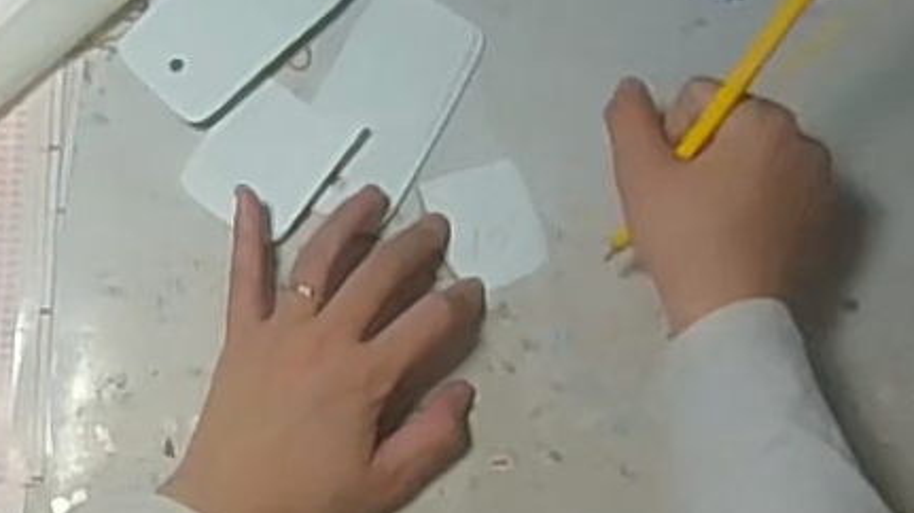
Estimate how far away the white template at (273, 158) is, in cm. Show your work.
Edge pixels: (308, 100), (219, 219)
True size: about 6.1 cm
Size in the image = sqrt((308 - 219)^2 + (219 - 100)^2) = 149 px
Focal length: about 1270 px
Distance = focal length * true size / size in the image = 1270 * 6.1 / 149 = 52.0 cm
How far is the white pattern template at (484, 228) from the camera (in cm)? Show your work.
Edge pixels: (462, 169), (513, 287)
True size: about 5.3 cm
Size in the image = sqrt((513 - 462)^2 + (287 - 169)^2) = 129 px
Distance = focal length * true size / size in the image = 1270 * 5.3 / 129 = 52.2 cm
